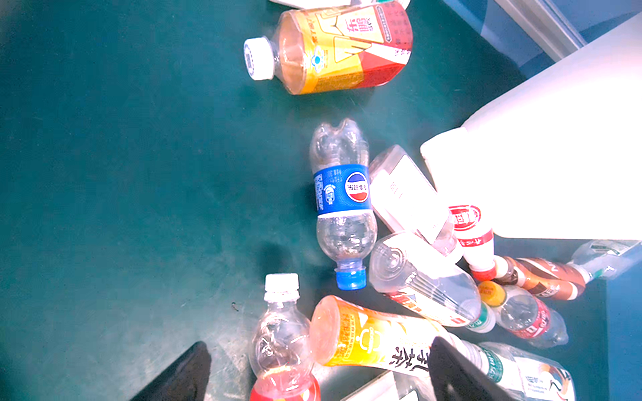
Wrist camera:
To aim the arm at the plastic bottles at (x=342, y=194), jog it 28 mm right and 11 mm up.
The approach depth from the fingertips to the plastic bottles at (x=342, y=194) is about 138 mm.
